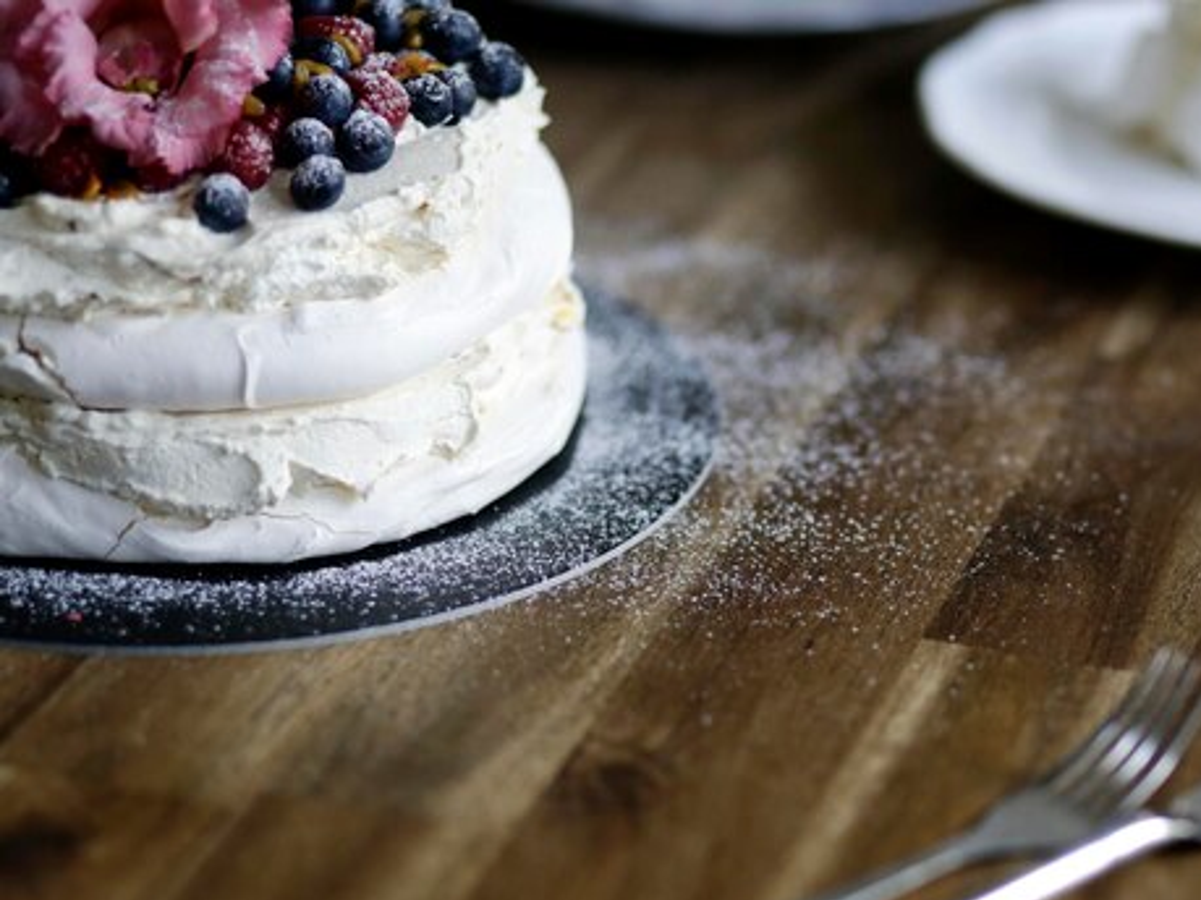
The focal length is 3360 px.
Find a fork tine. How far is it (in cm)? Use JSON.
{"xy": [1131, 741], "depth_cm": 66.2}
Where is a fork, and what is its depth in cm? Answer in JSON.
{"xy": [992, 838], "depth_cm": 62.8}
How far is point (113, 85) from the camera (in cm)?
68.6
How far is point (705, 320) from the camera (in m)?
0.873
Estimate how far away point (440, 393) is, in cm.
72.4
